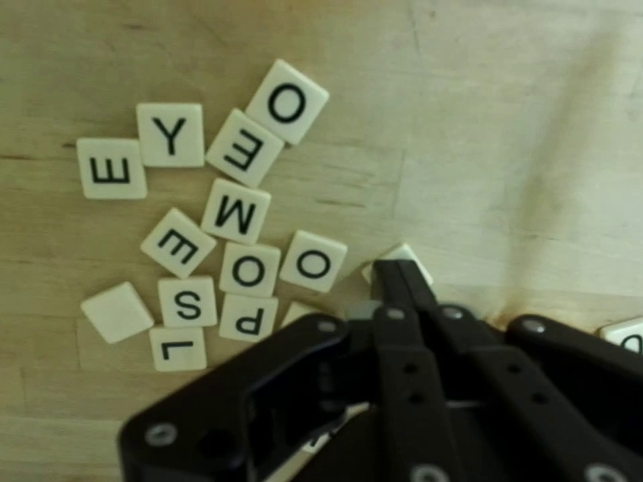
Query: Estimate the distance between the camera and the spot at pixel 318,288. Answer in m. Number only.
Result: 0.171
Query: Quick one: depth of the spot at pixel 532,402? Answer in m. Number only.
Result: 0.088
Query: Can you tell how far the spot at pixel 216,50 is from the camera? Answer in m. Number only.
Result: 0.141
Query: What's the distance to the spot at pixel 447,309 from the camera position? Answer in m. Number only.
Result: 0.130
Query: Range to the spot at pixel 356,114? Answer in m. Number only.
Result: 0.152
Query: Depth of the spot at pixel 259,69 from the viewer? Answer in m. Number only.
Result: 0.144
